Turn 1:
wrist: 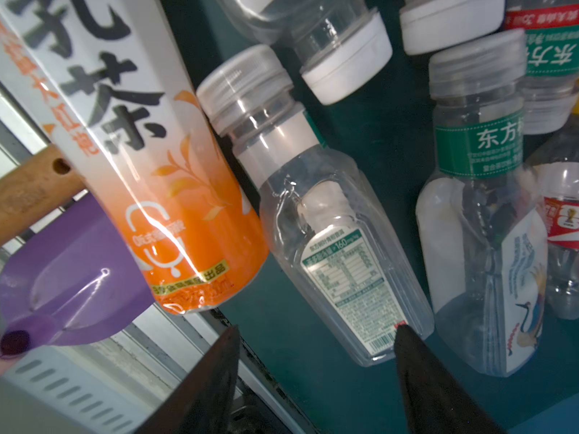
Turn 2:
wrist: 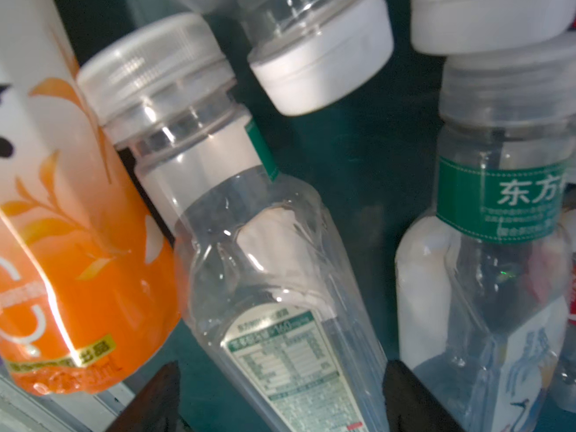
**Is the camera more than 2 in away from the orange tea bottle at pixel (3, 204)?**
Yes.

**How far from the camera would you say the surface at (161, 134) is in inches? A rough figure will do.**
3

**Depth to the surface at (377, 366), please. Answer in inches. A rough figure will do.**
4

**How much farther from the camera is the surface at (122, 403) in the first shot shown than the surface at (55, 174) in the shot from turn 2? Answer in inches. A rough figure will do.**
6

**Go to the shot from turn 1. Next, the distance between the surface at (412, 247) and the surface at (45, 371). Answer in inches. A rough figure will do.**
11

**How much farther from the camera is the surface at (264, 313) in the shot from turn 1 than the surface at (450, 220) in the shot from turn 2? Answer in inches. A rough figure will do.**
3

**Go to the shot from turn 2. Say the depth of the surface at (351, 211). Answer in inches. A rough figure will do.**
6

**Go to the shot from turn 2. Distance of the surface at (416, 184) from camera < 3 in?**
No.

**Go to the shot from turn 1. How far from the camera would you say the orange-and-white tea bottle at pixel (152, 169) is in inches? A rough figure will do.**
4

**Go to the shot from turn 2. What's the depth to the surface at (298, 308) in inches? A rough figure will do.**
3

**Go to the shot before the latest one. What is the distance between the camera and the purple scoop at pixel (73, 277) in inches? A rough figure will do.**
6

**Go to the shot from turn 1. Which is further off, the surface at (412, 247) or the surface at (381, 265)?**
surface at (412, 247)

